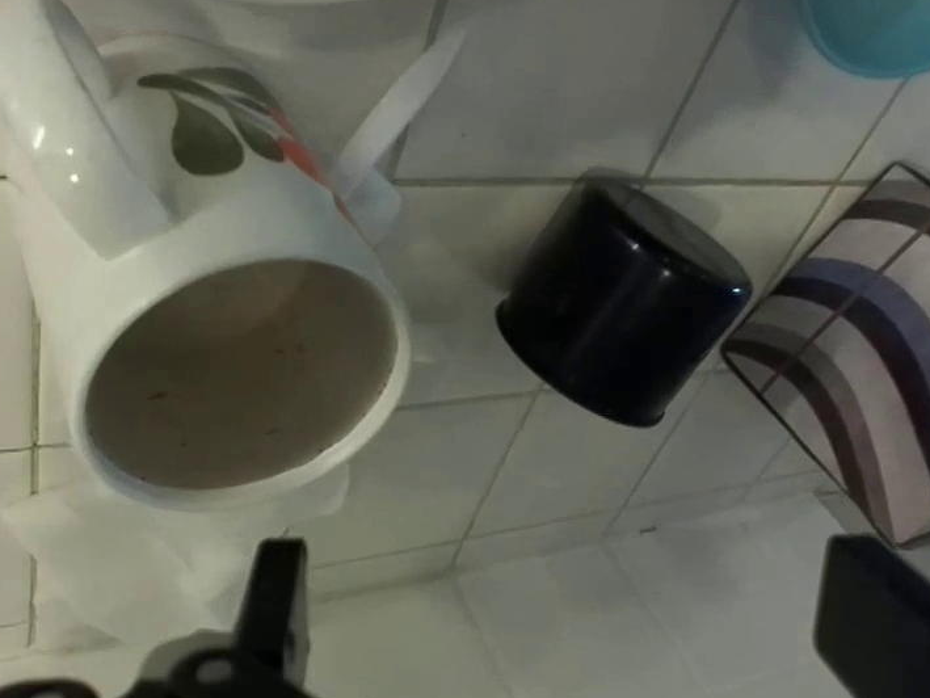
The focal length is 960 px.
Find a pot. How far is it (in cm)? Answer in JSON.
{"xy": [622, 306], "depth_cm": 32.2}
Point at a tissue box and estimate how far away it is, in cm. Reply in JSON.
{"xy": [904, 324], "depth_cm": 41.2}
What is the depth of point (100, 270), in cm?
20.0
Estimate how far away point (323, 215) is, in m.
0.21
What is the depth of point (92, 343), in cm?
19.9
